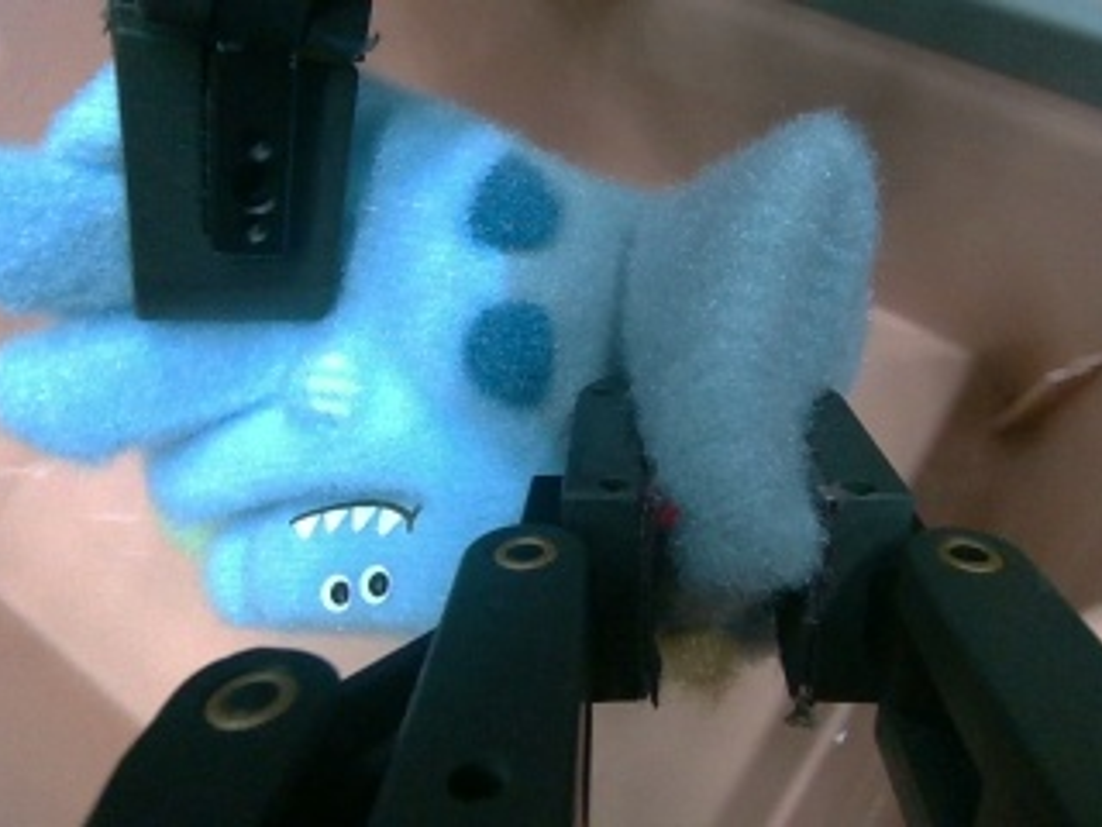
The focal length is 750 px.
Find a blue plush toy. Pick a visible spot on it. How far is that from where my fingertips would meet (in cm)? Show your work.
Where the fingertips would meet: at (697, 463), depth ≈ 11.4 cm
Blue plush toy: at (346, 439), depth ≈ 11.0 cm
Forward = object depth - fingertip depth = 11.0 - 11.4 = -0.4 cm
Right of the fingertips ≈ -5.2 cm
Down from the fingertips ≈ -0.4 cm
Distance = √(forward² + right² + down²) = √((-0.4)² + (-5.2)² + (-0.4)²) = 5.2 cm
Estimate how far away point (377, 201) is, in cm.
10.3
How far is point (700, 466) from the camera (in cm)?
8.0
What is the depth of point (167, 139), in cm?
8.1
